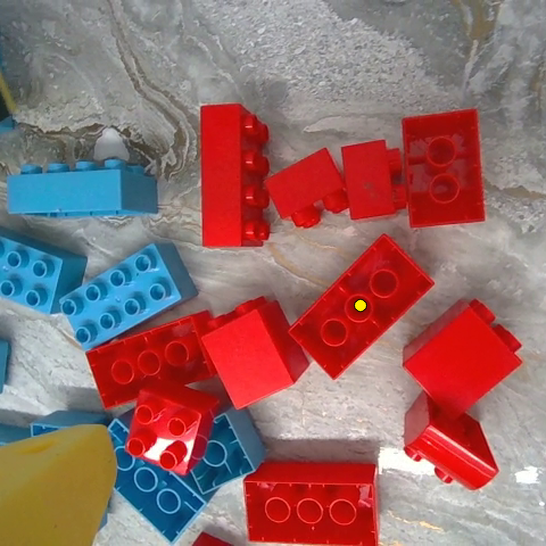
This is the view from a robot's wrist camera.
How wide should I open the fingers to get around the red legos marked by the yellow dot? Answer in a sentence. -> The width across the red legos marked by the yellow dot works out to 3.1 centimetres.
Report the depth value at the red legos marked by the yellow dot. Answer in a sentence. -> The red legos marked by the yellow dot has a depth from the camera of 20.4 centimetres.
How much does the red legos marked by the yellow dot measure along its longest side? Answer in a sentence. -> Lengthwise, the red legos marked by the yellow dot comes in at around 6.4 centimetres.
